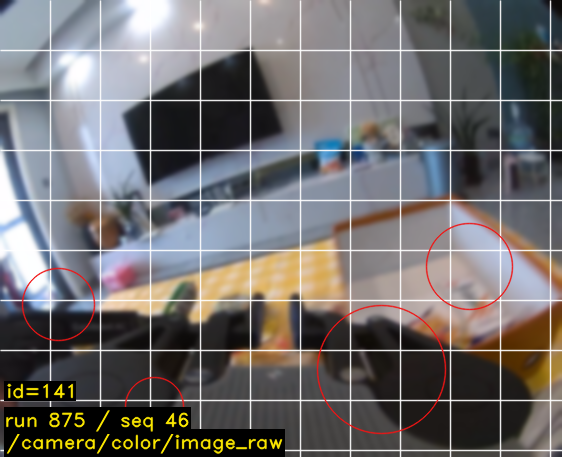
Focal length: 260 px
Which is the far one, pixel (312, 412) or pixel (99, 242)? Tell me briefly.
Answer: Pixel (99, 242), I'd say.
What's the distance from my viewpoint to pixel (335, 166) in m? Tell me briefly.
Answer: Maybe 1.7 meters.
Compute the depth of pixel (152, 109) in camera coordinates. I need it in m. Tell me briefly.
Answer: Somewhere near 1.7 meters.
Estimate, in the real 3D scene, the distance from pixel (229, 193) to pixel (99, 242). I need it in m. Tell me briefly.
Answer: Close to 1.4 meters.
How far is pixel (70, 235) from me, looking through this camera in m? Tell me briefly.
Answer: Roughly 2.1 meters.
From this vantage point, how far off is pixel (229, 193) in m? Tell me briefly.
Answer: I'd say 1.9 meters.
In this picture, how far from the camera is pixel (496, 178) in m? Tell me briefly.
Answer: It's 1.4 meters away.
